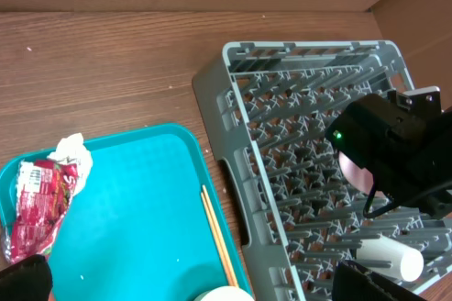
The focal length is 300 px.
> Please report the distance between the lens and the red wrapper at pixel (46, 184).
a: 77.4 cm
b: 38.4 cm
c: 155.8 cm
b
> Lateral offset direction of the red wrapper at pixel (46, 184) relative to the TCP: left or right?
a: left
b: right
a
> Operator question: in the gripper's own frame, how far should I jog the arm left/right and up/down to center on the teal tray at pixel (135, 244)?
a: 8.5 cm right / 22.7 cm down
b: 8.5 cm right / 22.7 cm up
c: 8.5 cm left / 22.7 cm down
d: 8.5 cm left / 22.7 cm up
c
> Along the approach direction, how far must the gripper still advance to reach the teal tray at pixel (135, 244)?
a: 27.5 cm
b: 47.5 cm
a
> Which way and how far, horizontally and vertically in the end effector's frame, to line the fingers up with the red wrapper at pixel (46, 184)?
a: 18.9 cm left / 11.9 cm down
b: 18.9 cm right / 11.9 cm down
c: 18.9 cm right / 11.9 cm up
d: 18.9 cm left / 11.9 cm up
a
